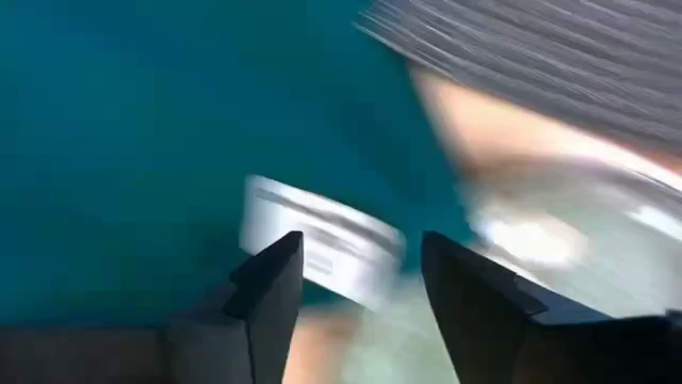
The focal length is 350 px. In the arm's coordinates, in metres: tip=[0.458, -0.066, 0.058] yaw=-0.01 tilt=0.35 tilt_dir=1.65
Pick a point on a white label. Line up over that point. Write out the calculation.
White label: at (321, 251)
Where the gripper would land: (367, 231)
Error right in the image ~ -0.021 m
Error up in the image ~ -0.009 m
Image right, in the arm's axes = (cos(yaw), sin(yaw)) = (cos(-0.01), sin(-0.01)) = (1.000, -0.010)
Image up, in the arm's axes = (-sin(yaw), cos(yaw)) = (0.010, 1.000)
Move = error right * image right + error up * image up = -0.021 * (1.000, -0.010) + (-0.009) * (0.010, 1.000) = (-0.021, -0.009) m
Target = tip + move = (0.458, -0.066) + (-0.021, -0.009) = (0.437, -0.075) m
Length of the move = sqrt((-0.021)**2 + (-0.009)**2) = 0.023 m
Lined up before moving (within 0.02 m)? 0.023 >= 0.02, so no
